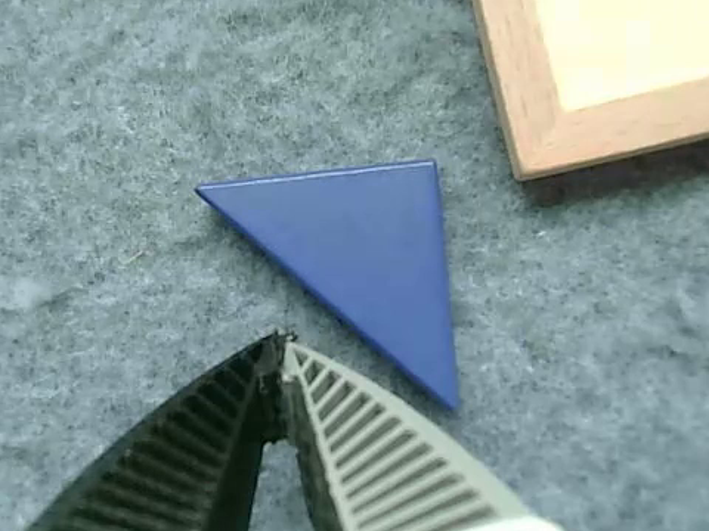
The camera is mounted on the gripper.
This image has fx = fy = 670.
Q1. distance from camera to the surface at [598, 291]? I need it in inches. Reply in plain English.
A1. The camera sees the surface at [598, 291] at a depth of 5.0 in.

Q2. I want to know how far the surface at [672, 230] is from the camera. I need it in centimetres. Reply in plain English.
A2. The surface at [672, 230] is at a depth of 12.6 cm.

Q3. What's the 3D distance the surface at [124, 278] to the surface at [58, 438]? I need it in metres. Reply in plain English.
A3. The direct distance between the surface at [124, 278] and the surface at [58, 438] works out to 0.036 m.

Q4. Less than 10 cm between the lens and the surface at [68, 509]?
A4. yep

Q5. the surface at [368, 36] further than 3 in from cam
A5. yep

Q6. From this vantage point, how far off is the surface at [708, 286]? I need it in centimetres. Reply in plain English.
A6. The surface at [708, 286] appears at a camera distance of 12.4 cm.

